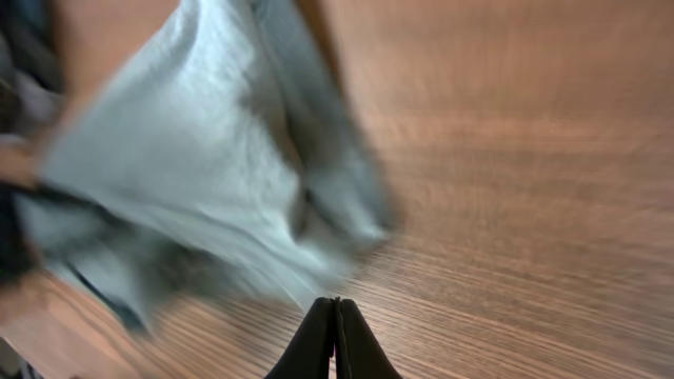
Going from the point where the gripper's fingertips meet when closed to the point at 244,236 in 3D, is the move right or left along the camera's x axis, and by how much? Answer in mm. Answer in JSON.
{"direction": "left", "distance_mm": 67}

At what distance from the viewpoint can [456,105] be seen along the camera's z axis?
0.159 metres

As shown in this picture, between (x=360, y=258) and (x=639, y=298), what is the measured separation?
0.124m

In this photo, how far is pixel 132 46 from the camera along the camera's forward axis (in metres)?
0.295

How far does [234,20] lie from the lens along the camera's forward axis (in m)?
0.222

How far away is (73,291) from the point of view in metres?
0.444

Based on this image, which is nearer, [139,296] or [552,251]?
[552,251]

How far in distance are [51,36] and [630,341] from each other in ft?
1.799

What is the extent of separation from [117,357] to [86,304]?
8.2 cm

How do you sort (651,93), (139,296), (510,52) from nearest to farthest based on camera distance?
1. (651,93)
2. (510,52)
3. (139,296)

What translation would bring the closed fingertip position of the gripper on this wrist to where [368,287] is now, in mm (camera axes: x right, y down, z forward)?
(20, 23, 104)

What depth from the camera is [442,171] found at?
0.547 ft

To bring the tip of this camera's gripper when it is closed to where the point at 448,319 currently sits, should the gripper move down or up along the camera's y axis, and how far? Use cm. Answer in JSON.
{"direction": "down", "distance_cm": 3.3}

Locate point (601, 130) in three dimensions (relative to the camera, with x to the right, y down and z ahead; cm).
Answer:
(10.5, -2.3, 13.2)

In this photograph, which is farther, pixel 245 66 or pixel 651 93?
pixel 245 66

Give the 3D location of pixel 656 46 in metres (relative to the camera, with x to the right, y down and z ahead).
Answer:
(0.115, -0.050, 0.121)

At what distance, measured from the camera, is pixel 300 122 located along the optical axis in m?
0.213

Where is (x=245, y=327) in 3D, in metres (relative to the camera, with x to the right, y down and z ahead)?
(-0.068, 0.108, 0.264)

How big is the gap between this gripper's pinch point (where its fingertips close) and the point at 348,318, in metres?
0.019

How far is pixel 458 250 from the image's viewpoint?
6.61 inches

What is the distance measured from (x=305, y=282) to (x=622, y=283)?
0.162 meters

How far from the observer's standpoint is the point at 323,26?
0.627ft

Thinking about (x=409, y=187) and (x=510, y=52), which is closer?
(x=510, y=52)

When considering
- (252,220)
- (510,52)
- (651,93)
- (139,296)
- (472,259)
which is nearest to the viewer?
(651,93)

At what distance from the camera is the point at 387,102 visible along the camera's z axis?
0.582ft

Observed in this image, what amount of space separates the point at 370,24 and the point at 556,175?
0.114 m

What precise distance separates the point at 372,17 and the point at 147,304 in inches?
11.99
